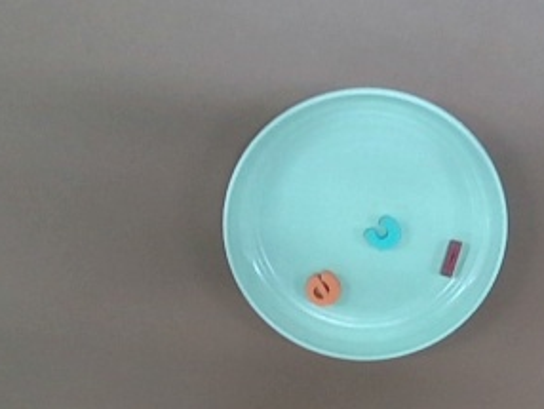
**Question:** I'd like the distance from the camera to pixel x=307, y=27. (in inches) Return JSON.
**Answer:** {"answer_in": 19.9}

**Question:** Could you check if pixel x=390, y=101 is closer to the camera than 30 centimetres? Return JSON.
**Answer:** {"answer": false}

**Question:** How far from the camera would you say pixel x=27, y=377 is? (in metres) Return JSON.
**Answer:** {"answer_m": 0.600}

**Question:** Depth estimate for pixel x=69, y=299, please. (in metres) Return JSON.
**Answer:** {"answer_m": 0.578}

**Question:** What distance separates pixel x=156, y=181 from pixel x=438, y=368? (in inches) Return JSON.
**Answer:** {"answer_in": 10.0}

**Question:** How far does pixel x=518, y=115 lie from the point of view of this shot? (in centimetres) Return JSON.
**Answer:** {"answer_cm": 50.4}

